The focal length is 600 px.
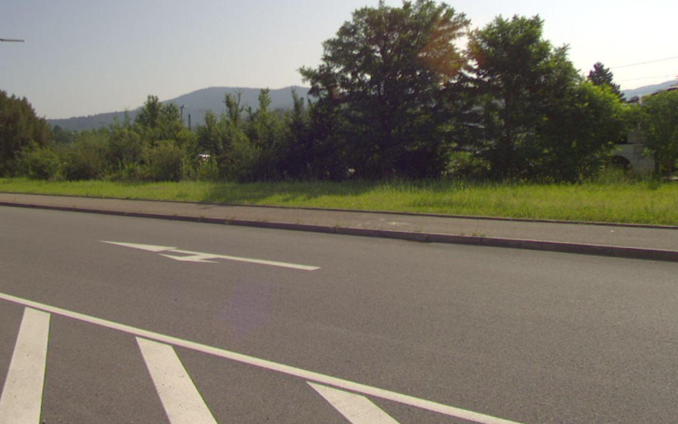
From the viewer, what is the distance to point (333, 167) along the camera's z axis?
2441 centimetres

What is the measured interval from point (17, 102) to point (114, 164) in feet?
38.5

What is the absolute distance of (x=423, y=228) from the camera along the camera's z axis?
11.8 metres

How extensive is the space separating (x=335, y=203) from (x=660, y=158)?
1178 centimetres

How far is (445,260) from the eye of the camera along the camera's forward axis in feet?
30.0

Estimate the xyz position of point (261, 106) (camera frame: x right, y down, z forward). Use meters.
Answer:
(-3.61, -4.79, 27.59)

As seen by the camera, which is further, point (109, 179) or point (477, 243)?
point (109, 179)

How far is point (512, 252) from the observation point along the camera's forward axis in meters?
9.90

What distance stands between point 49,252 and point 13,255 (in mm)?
565

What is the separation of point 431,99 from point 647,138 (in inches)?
273

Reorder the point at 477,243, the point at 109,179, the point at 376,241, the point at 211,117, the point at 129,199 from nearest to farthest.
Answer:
1. the point at 477,243
2. the point at 376,241
3. the point at 129,199
4. the point at 109,179
5. the point at 211,117

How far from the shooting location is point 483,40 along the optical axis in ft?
71.1

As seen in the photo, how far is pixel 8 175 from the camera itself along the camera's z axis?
1379 inches

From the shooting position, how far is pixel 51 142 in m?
37.6

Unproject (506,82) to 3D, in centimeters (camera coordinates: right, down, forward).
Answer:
(557, -424, 2056)

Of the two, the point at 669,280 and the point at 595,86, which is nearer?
the point at 669,280

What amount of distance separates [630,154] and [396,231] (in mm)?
16167

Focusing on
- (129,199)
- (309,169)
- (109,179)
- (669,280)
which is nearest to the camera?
(669,280)

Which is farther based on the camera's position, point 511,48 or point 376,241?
point 511,48

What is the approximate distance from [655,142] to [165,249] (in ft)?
53.0

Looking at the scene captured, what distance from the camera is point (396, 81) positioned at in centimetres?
2150

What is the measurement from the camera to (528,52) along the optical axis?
20.3 m

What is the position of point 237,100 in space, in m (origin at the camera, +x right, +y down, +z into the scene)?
(-5.00, -5.35, 29.21)
